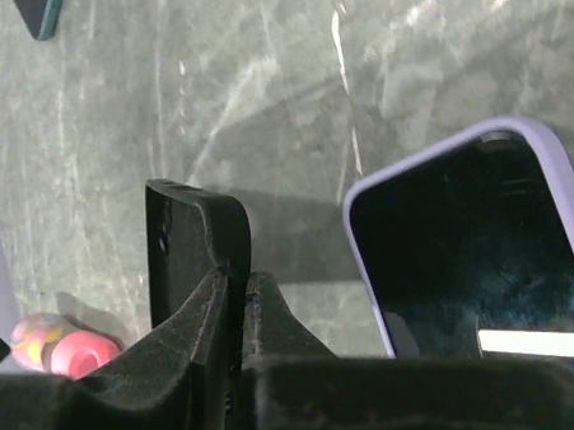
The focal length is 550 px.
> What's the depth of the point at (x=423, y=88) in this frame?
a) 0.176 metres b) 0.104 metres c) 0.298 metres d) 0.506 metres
a
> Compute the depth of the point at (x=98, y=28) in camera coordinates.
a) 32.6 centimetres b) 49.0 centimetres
a
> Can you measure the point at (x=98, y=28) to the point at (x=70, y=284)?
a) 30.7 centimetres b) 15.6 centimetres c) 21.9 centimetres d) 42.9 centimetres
c
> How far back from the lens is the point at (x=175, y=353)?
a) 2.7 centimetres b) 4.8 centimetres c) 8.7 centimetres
c
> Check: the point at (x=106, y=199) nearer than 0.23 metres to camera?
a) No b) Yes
a
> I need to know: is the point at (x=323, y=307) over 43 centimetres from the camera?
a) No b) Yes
a
